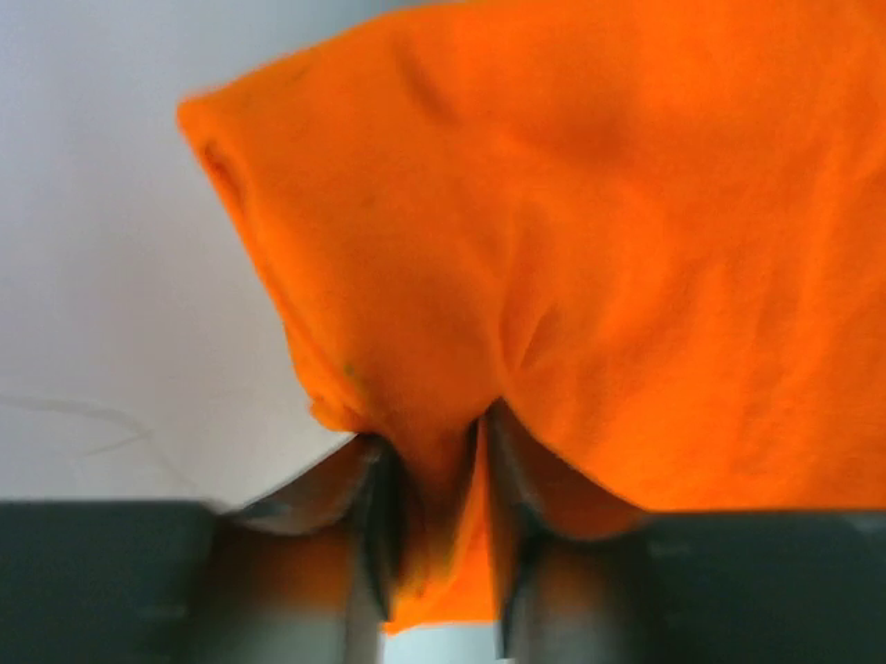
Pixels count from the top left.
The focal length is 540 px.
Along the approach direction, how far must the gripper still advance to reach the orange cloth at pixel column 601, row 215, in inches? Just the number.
2.0
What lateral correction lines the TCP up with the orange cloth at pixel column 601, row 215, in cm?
4.7 to the right
